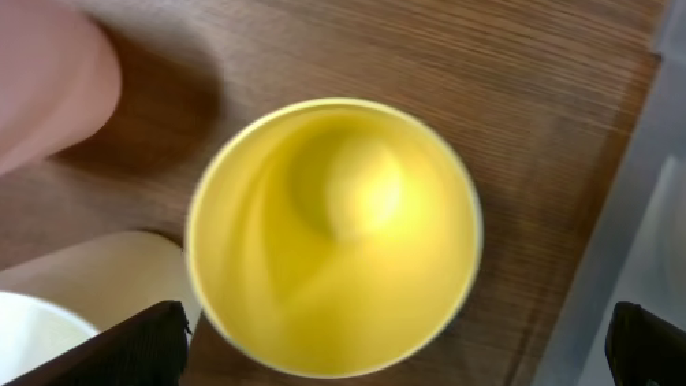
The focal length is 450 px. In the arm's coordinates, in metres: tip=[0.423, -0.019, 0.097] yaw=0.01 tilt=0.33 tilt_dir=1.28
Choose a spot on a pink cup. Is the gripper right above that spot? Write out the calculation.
Pink cup: at (38, 60)
Going straight down, the gripper lands at: (374, 208)
Offset right in the image ≈ -0.094 m
Offset up in the image ≈ 0.058 m
Image right, in the arm's axes = (cos(yaw), sin(yaw)) = (cos(0.01), sin(0.01)) = (1.000, 0.010)
Image up, in the arm's axes = (-sin(yaw), cos(yaw)) = (-0.010, 1.000)
Move = offset right * image right + offset up * image up = -0.094 * (1.000, 0.010) + 0.058 * (-0.010, 1.000) = (-0.095, 0.057) m
Goal = tip + move = (0.423, -0.019) + (-0.095, 0.057) = (0.328, 0.038) m
Length of the move = sqrt((-0.095)^2 + 0.057^2) = 0.111 m
Lined up (within 0.02 m)? 0.111 >= 0.02, so no
